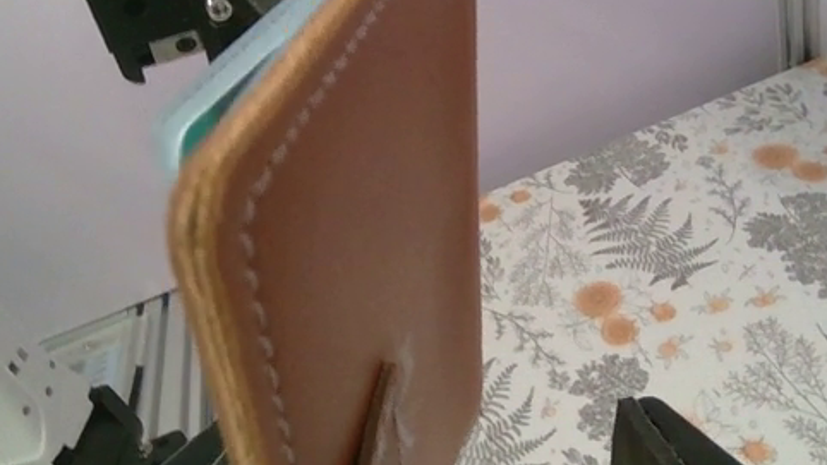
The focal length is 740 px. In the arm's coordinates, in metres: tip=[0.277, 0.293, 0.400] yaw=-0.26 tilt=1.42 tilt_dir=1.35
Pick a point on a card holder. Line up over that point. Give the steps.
Card holder: at (325, 237)
Going straight down, the gripper lands at: (457, 438)
Error right in the picture ≈ -0.002 m
Error up in the picture ≈ -0.007 m (measured parallel to the ground, though from here the point appears above the landing spot)
Picture right, in the arm's axes = (cos(yaw), sin(yaw)) = (cos(-0.26), sin(-0.26)) = (0.966, -0.257)
Picture up, in the arm's axes = (-sin(yaw), cos(yaw)) = (0.257, 0.966)
Move = error right × picture right + error up × picture up = -0.002 × (0.966, -0.257) + (-0.007) × (0.257, 0.966) = (-0.004, -0.006) m
Target = tip + move = (0.277, 0.293) + (-0.004, -0.006) = (0.273, 0.287) m
Length of the move = √((-0.004)² + (-0.006)²) = 0.007 m
Lined up already (within 0.02 m)? 0.007 < 0.02, so yes
